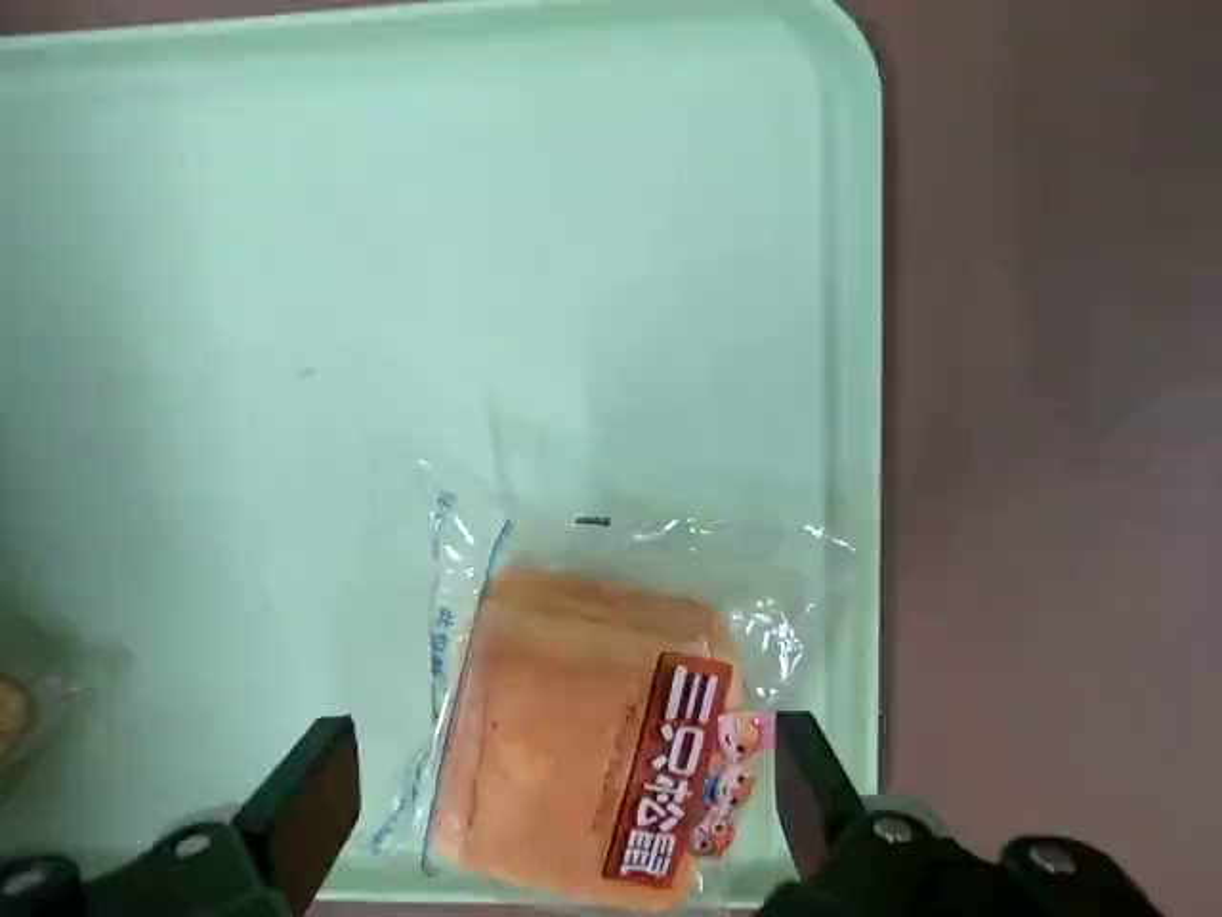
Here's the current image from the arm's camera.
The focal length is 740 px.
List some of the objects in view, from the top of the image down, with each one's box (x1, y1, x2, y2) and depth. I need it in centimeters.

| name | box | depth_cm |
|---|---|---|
| light green tray | [0, 0, 880, 900] | 22.2 |
| packaged sandwich bread | [401, 493, 827, 911] | 19.5 |

